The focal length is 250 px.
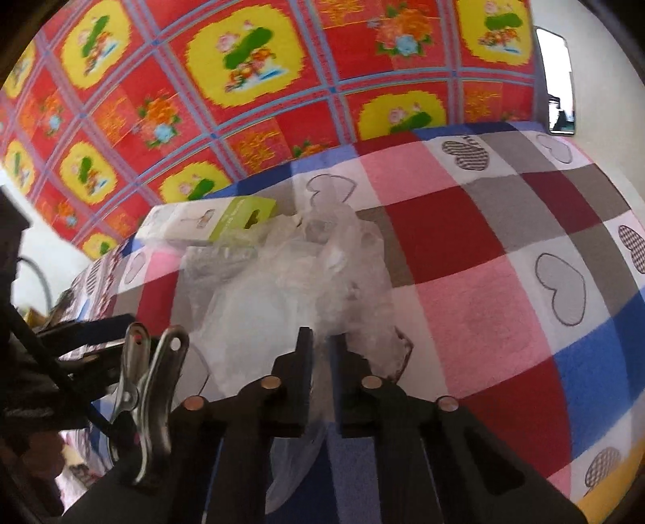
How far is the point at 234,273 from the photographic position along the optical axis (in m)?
0.173

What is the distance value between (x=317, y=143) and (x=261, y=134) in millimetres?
68

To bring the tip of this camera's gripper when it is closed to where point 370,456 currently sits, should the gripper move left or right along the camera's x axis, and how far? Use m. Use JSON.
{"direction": "right", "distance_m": 0.025}

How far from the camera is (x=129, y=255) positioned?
316 mm

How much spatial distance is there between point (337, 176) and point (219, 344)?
19.0 centimetres

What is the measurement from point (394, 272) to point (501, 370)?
0.098 meters

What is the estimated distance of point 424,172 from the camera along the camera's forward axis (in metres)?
0.207

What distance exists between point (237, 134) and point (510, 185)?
29.6cm

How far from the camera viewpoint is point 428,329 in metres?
0.139

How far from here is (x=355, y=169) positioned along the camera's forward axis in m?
0.238

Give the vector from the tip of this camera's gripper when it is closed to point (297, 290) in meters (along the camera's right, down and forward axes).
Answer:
(-0.015, -0.026, 0.004)

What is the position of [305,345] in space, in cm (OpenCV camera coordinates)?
(-0.7, 3.2, 10.1)

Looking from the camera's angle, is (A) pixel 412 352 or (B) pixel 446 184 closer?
(A) pixel 412 352

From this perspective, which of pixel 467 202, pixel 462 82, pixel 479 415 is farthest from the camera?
pixel 462 82

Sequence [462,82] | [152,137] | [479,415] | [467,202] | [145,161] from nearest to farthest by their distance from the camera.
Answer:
1. [479,415]
2. [467,202]
3. [462,82]
4. [152,137]
5. [145,161]

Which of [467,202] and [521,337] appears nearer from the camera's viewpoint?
[521,337]

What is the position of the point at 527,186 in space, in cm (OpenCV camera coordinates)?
(19.0, -7.9, 16.4)

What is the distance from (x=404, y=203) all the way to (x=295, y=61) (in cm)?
18.4

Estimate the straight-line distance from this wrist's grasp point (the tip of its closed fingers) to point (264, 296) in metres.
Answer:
0.047

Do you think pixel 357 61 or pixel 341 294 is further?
pixel 357 61

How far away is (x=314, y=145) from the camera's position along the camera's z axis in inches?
10.89

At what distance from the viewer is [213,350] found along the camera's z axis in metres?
0.172

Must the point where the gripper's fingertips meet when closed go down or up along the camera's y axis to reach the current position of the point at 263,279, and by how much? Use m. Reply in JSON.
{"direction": "up", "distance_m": 0.031}

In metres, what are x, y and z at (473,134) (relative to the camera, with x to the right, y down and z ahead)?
(0.174, -0.158, 0.218)

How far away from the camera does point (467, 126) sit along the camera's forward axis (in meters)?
0.230

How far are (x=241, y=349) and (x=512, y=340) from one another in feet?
0.571

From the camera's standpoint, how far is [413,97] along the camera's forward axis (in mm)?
223
